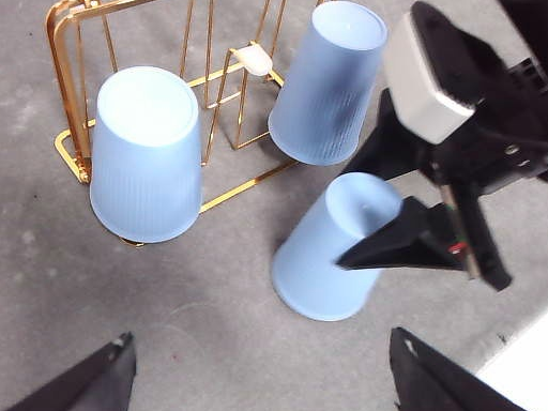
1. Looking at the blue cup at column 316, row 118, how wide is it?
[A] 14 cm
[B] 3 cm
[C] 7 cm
C
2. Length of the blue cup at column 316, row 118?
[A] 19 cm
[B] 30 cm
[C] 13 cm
C
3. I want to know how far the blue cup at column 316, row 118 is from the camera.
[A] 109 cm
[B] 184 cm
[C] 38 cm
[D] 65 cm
C
